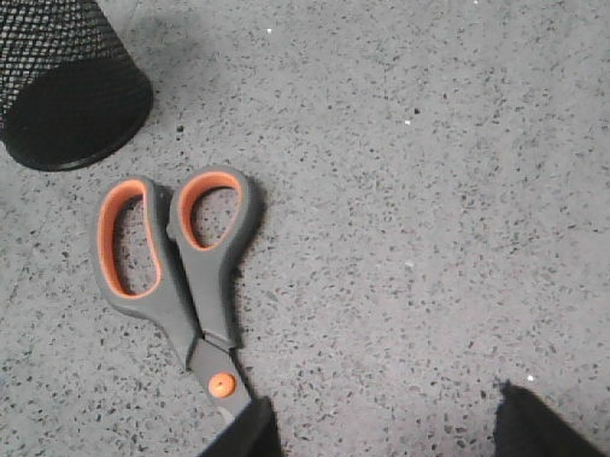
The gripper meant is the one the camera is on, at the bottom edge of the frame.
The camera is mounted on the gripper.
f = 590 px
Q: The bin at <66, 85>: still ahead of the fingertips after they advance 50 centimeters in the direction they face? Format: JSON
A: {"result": false}
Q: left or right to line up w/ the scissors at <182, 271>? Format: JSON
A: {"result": "left"}
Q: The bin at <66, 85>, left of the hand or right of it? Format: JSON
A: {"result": "left"}
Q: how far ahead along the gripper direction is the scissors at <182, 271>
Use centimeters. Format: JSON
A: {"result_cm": 15.1}
